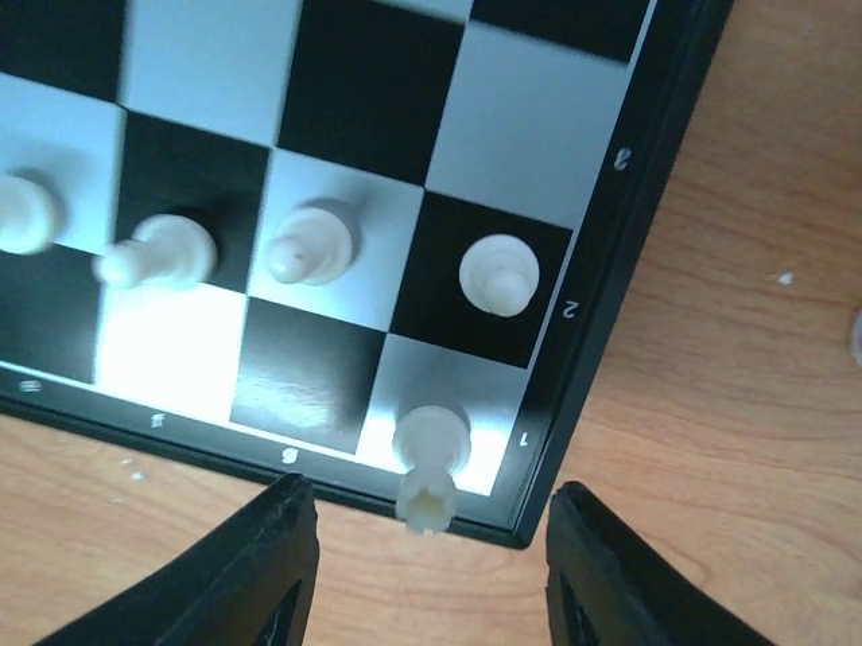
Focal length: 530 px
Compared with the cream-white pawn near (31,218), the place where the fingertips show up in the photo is lower.
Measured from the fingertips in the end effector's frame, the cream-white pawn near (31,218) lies 8.4 centimeters to the left, 4.2 centimeters up and 3.3 centimeters forward.
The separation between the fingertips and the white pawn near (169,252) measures 7.0 centimeters.
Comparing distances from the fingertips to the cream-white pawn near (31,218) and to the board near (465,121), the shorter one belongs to the board.
